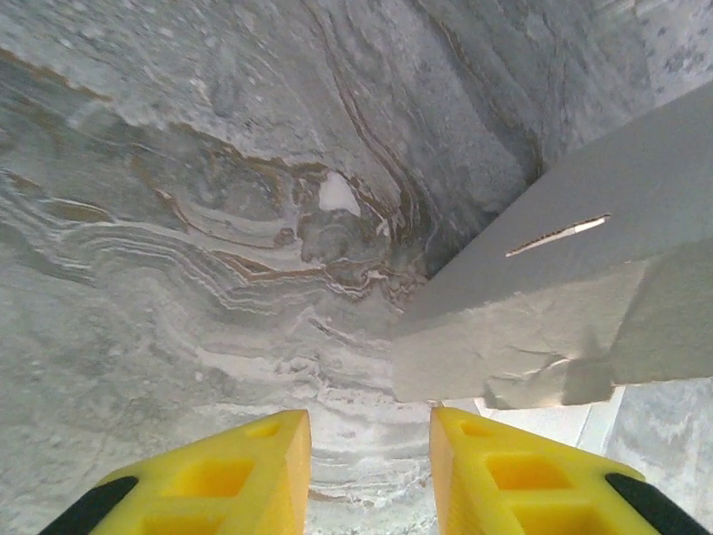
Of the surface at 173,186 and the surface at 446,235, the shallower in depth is the surface at 173,186.
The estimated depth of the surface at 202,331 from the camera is 5.3 in.
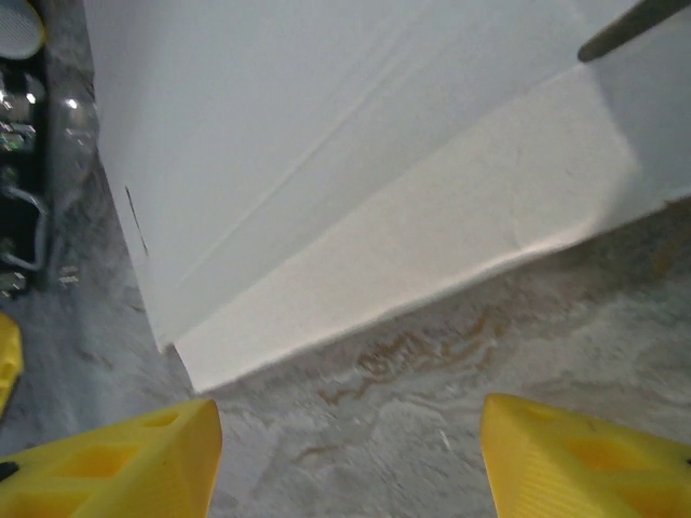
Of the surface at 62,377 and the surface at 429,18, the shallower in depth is the surface at 429,18.
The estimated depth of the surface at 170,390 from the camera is 10.0 in.
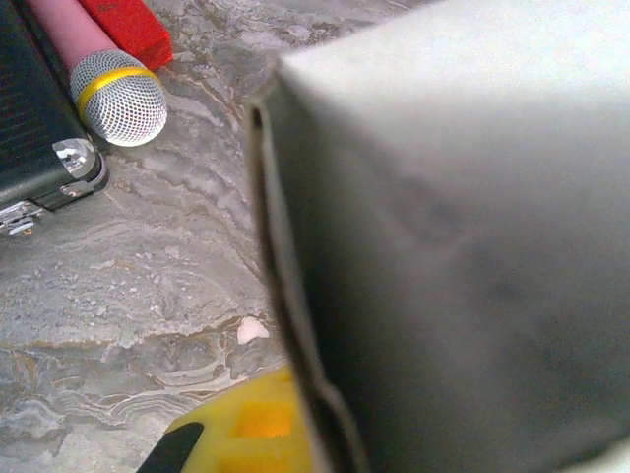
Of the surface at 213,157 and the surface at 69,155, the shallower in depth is the surface at 69,155.
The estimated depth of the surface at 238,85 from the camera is 11.4 in.
